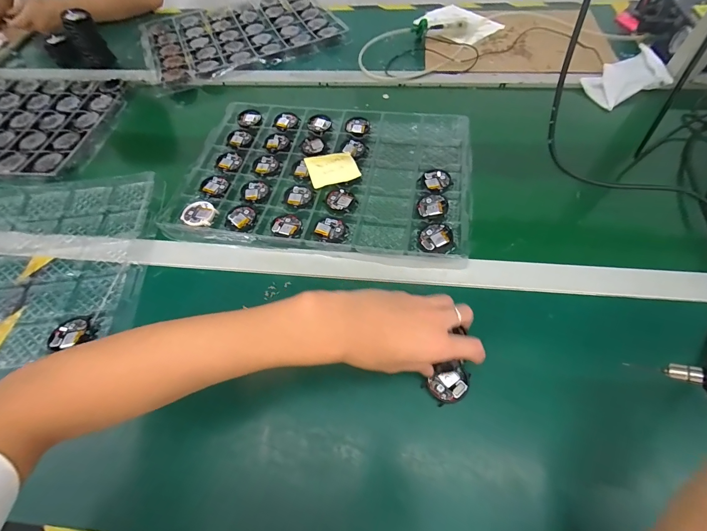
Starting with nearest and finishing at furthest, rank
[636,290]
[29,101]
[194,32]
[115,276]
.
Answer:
[636,290], [115,276], [29,101], [194,32]

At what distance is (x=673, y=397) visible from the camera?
35.5 cm

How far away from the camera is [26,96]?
2.318 feet

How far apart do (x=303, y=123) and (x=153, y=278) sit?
0.36 meters

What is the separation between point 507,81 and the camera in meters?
0.63

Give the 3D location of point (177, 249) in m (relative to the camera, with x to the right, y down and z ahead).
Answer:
(-0.259, -0.024, 0.474)

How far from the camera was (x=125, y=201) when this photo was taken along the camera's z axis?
0.52 m

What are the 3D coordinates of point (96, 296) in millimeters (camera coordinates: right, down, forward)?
(-341, 41, 427)

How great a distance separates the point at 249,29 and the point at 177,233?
595mm

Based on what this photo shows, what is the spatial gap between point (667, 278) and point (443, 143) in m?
0.36

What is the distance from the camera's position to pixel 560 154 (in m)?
0.64

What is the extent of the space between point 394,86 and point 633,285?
1.737 ft

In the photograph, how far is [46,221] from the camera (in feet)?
1.66

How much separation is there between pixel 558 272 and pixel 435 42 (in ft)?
1.94

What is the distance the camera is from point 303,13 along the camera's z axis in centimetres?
79.7

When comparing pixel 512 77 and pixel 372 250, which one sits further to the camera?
pixel 512 77

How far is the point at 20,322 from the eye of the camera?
41.1cm

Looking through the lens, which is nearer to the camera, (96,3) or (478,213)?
(478,213)

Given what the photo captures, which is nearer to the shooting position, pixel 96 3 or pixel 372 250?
pixel 372 250

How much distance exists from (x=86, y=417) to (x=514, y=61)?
2.855 ft

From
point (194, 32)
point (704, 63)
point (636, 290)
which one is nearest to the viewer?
point (636, 290)

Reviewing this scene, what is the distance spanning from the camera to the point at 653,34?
2.176ft

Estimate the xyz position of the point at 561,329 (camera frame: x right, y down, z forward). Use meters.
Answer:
(0.309, 0.096, 0.480)
